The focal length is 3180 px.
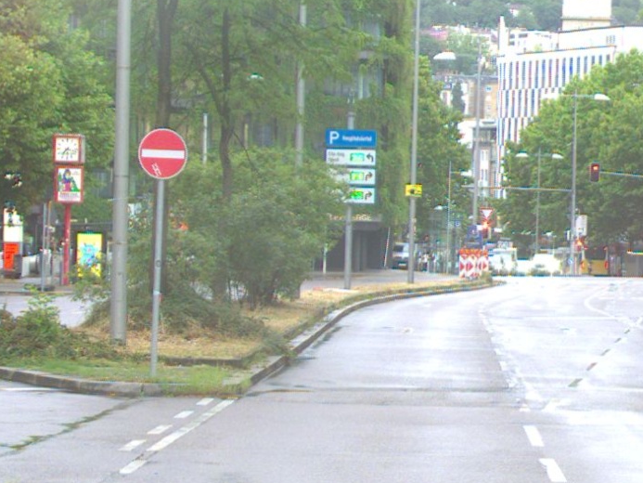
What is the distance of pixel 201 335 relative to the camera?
150 ft

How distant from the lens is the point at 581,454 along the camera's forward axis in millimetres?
26423

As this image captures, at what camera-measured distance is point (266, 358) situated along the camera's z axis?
42636 mm

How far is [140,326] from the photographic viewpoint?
1895 inches

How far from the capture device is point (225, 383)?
37.6m

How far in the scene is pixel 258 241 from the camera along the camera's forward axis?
2189 inches
